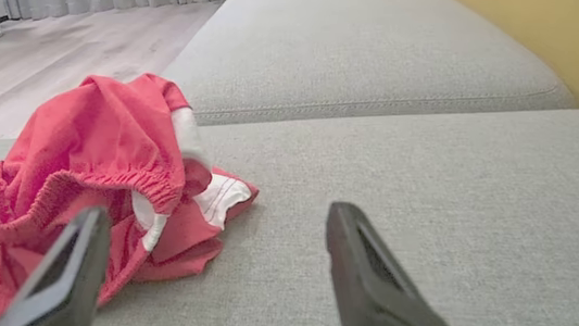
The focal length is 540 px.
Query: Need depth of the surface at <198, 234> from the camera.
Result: about 11.1 inches
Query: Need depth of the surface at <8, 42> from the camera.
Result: about 116.9 inches
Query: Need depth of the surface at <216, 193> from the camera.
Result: about 12.1 inches
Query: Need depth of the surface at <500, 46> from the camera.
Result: about 31.1 inches
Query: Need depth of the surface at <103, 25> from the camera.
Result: about 124.2 inches
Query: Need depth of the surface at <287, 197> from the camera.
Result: about 13.8 inches
